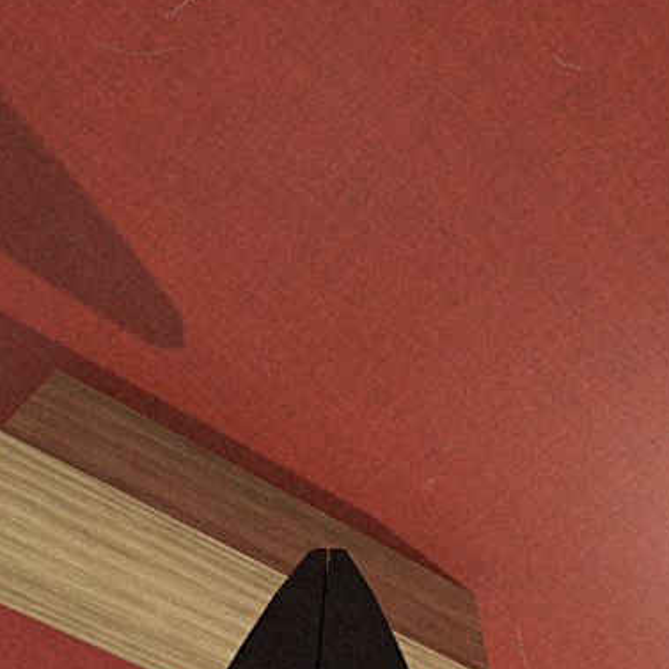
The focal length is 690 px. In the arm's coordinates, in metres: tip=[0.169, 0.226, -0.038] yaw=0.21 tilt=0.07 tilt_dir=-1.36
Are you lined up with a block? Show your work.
Block: pixel (174, 549)
Going straight down, the gripper lands at: (335, 465)
Offset right in the picture ~ -0.035 m
Offset up in the picture ~ -0.003 m
Picture right, in the arm's axes = (cos(yaw), sin(yaw)) = (cos(0.21), sin(0.21)) = (0.978, 0.208)
Picture up, in the arm's axes = (-sin(yaw), cos(yaw)) = (-0.208, 0.978)
Move = offset right * picture right + offset up * picture up = -0.035 * (0.978, 0.208) + (-0.003) * (-0.208, 0.978) = (-0.034, -0.010) m
New position = tip + move = (0.169, 0.226) + (-0.034, -0.010) = (0.135, 0.216) m
Distance to move = sqrt((-0.034)**2 + (-0.010)**2) = 0.035 m
Lined up (within 0.02 m)? 0.035 >= 0.02, so no
